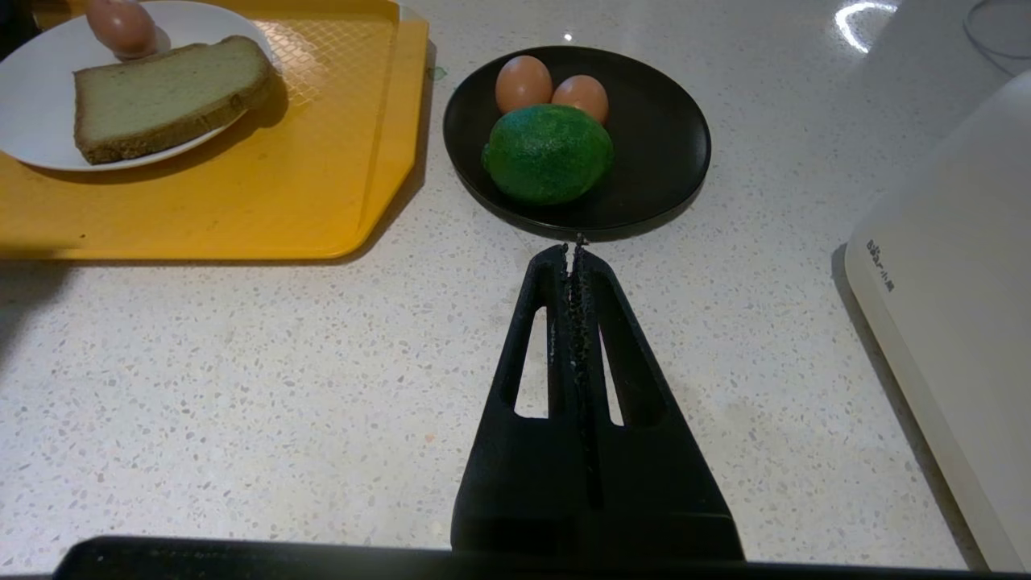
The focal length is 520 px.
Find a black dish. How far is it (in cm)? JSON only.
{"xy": [660, 138], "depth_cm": 40.0}
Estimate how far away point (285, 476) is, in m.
0.268
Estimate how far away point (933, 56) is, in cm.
48.3
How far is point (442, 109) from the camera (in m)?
0.415
